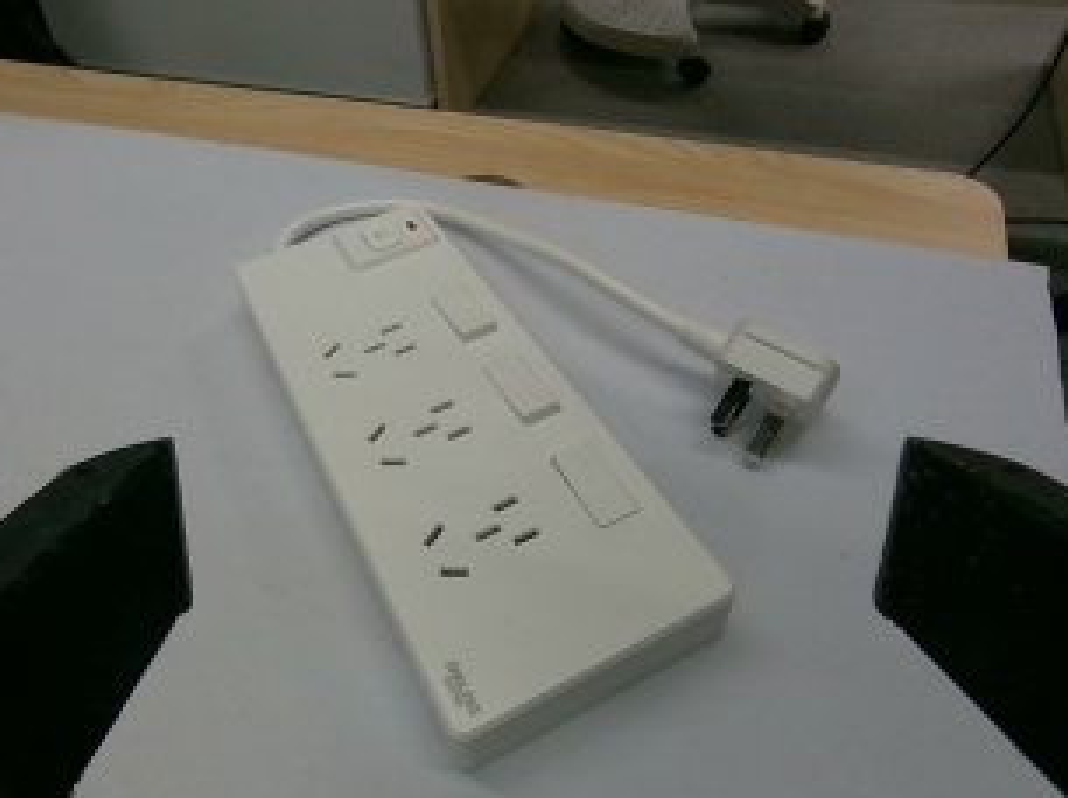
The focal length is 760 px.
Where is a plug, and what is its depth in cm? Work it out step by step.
Location: (786, 372)
Edges: (715, 431), (801, 344)
Span in pixels = sqrt((801 - 715)^2 + (431 - 344)^2) = 122 px
Real span: about 3.8 cm
Depth = focal length * real span / span in pixels = 760 * 3.8 / 122 = 23.7 cm
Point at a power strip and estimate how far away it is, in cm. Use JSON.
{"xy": [548, 575], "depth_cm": 20.9}
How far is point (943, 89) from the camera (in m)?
1.565
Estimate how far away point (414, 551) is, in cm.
21.9
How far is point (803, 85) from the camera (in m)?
1.617
